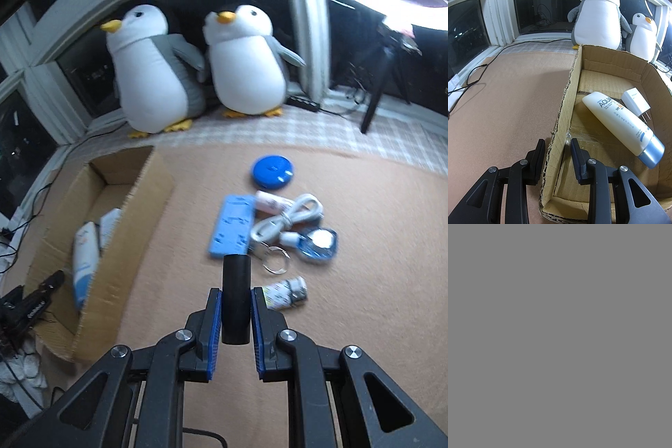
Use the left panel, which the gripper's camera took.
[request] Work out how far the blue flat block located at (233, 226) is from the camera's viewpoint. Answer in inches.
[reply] 8.8 in
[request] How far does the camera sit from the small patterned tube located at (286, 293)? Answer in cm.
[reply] 17.0 cm
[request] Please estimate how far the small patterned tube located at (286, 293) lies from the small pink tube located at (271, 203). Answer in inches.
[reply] 3.5 in
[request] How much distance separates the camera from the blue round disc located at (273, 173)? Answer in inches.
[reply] 9.5 in
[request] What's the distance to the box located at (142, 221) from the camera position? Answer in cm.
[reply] 22.4 cm
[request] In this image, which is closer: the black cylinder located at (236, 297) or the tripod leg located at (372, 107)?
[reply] The black cylinder
